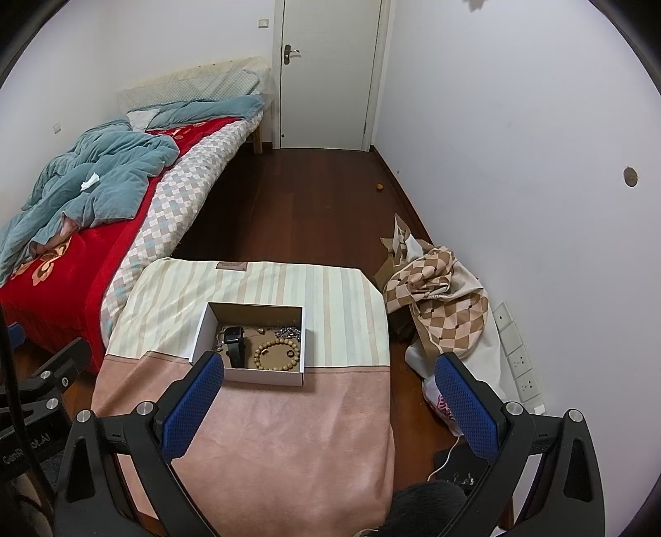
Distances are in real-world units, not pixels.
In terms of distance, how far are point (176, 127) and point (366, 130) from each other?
1658mm

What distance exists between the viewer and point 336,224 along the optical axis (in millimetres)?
1431

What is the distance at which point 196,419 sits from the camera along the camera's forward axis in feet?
0.257

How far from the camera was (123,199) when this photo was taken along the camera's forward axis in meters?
0.582

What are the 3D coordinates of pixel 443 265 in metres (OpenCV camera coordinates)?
(0.390, -0.052, 0.806)

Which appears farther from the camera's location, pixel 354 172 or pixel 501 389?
pixel 354 172

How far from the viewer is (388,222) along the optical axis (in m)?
1.489

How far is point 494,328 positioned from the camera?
74.3 cm

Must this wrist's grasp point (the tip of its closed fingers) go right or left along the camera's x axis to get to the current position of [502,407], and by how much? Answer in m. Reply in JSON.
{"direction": "right", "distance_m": 0.062}

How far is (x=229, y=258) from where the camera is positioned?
1196 millimetres

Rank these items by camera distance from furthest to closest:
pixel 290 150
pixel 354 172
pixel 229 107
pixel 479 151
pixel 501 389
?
1. pixel 290 150
2. pixel 354 172
3. pixel 229 107
4. pixel 479 151
5. pixel 501 389

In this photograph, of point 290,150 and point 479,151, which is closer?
point 479,151

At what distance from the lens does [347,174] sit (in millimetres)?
1866

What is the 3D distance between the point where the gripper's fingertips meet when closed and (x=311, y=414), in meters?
0.304

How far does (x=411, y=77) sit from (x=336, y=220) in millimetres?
1114

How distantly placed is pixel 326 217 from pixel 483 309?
3.341 ft

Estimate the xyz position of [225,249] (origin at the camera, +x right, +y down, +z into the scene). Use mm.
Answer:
(-530, -159, 1235)

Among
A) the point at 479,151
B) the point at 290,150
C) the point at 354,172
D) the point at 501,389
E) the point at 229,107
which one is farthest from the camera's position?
the point at 290,150

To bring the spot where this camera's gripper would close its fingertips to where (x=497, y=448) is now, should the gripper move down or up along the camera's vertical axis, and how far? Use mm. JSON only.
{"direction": "down", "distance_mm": 18}

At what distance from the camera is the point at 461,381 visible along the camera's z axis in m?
0.086

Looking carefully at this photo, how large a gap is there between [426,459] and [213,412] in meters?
0.716

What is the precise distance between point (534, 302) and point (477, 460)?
57.6 centimetres

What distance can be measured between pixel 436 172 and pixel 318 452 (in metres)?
1.303

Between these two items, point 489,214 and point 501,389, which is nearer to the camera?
point 501,389

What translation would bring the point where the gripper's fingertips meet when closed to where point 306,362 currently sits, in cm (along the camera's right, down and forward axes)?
(-4.1, 10.8, 30.5)

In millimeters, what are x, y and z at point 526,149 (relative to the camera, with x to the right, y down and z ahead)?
(622, -410, 537)

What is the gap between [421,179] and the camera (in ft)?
4.373
